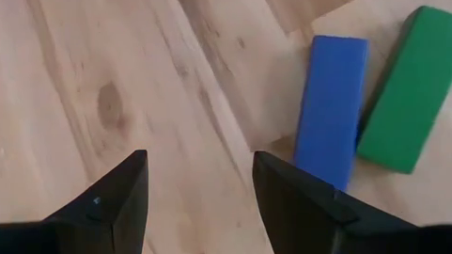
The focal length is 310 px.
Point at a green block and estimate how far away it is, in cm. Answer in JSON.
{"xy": [435, 39], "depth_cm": 13.3}
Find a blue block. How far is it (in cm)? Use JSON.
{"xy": [327, 131], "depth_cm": 13.7}
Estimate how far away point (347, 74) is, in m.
0.139
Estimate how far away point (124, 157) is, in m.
0.179
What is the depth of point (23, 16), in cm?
21.8
